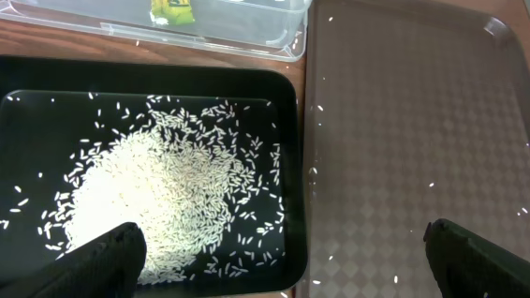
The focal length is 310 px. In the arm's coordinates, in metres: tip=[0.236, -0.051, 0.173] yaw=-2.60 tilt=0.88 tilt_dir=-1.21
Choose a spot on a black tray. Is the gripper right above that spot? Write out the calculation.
Black tray: at (28, 146)
Going straight down, the gripper lands at: (235, 252)
Offset right in the picture ≈ -0.182 m
Offset up in the picture ≈ 0.082 m
Picture right, in the arm's axes = (cos(yaw), sin(yaw)) = (cos(-2.60), sin(-2.60)) = (-0.857, -0.516)
Picture up, in the arm's axes = (-sin(yaw), cos(yaw)) = (0.516, -0.857)
Move = offset right × picture right + offset up × picture up = -0.182 × (-0.857, -0.516) + 0.082 × (0.516, -0.857) = (0.198, 0.024) m
Target = tip + move = (0.236, -0.051) + (0.198, 0.024) = (0.434, -0.027) m
Distance to move = √(0.198² + 0.024²) = 0.199 m
Lined up (within 0.02 m)? 0.199 ≥ 0.02, so no
